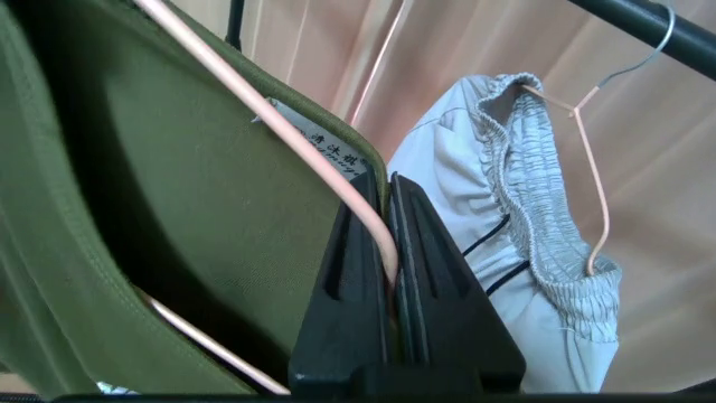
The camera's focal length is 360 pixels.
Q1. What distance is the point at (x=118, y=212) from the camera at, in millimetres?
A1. 185 mm

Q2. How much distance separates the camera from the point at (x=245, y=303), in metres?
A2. 0.179 m

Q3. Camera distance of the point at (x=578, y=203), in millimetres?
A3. 612 mm

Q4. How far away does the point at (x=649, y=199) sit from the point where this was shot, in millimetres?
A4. 546 mm

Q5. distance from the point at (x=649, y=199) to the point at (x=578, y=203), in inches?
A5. 3.7 in

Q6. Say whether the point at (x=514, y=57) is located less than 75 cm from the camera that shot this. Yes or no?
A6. Yes

